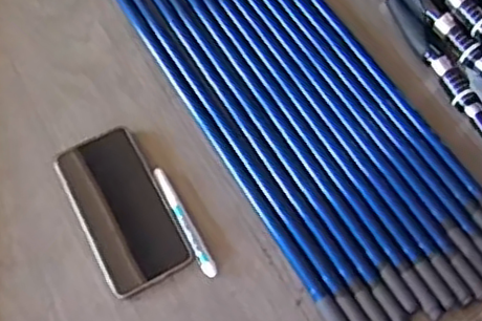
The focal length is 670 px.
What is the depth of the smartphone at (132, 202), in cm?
63.5
